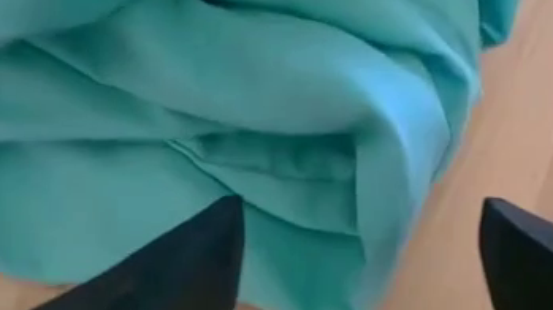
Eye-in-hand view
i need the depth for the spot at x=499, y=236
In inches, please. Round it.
approx. 4 inches

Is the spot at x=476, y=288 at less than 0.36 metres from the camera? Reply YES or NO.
YES

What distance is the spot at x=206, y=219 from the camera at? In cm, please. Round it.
approx. 9 centimetres

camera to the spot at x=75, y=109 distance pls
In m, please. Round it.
approx. 0.16 metres

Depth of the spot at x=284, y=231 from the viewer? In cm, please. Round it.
approx. 16 centimetres

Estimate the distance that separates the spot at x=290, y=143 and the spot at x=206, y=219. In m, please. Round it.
approx. 0.07 metres

